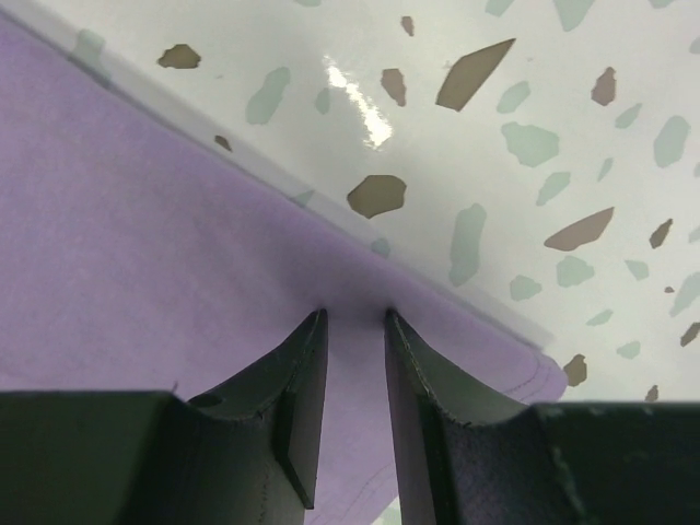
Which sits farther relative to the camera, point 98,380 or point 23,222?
point 98,380

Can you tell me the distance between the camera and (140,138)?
0.117 metres

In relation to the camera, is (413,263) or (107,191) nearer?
(107,191)

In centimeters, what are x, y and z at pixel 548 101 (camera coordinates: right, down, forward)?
(5.9, -5.3, 13.4)

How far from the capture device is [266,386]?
0.082m

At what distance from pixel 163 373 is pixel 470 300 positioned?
4.64 inches

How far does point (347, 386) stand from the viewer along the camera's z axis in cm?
17.2

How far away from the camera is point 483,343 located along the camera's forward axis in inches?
6.74

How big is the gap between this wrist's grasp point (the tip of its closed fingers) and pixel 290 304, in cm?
2.3

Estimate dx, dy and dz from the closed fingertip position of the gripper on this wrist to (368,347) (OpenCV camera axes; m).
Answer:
(0.005, 0.012, 0.015)

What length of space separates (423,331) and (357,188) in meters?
0.063

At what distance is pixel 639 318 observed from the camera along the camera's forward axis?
7.39 inches

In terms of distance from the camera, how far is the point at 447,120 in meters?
0.131

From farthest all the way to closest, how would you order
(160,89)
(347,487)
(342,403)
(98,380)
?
(347,487) > (342,403) > (98,380) > (160,89)

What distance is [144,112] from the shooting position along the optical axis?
11.4 centimetres

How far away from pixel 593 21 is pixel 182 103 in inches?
4.73

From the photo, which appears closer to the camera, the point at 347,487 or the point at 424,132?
the point at 424,132

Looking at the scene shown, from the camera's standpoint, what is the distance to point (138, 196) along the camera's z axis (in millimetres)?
124

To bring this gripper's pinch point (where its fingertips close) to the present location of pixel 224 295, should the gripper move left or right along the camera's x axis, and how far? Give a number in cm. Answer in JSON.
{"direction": "left", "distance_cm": 4.4}

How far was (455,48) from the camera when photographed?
0.398ft

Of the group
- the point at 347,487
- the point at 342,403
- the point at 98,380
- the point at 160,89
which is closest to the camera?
the point at 160,89

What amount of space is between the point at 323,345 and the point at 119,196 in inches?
2.88

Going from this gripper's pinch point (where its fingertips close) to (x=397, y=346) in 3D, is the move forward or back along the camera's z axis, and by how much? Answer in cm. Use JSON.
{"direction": "back", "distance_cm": 3.9}

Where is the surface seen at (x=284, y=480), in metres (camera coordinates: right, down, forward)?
(-0.011, 0.033, 0.066)

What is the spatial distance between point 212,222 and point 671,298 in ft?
0.624

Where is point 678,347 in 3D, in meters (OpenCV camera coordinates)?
(0.152, 0.037, 0.201)
